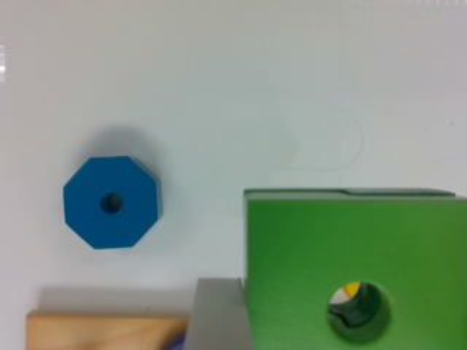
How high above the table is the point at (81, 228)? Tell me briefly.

It's 2.7 centimeters up.

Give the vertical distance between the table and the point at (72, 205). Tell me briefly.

It's 2.7 centimeters up.

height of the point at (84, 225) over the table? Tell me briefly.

It's 2.7 centimeters up.

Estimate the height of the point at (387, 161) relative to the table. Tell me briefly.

Its height is 0.0 centimeters.

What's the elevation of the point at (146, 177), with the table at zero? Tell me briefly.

It's 2.5 centimeters up.

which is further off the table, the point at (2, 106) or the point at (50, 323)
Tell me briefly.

The point at (50, 323) is higher.

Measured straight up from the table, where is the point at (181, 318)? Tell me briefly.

It's 1.9 centimeters up.

